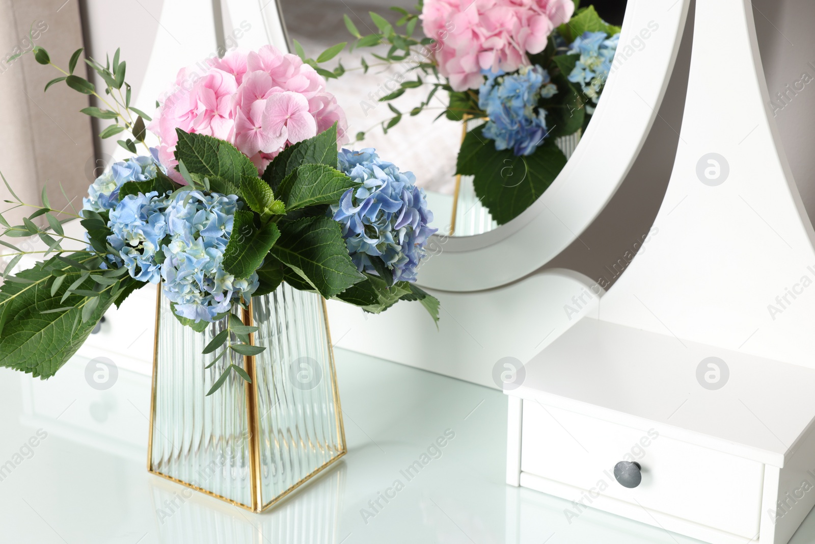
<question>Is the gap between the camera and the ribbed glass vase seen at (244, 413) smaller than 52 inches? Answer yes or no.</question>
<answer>yes</answer>
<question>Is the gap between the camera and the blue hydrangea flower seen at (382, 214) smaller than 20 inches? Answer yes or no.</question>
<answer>no</answer>
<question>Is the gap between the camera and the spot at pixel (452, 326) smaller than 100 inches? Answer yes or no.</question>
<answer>yes</answer>
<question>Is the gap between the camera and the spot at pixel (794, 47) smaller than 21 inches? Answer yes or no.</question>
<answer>no</answer>
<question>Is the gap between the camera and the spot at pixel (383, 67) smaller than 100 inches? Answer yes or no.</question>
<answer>yes</answer>
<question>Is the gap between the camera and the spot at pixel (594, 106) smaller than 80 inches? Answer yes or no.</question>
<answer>yes</answer>
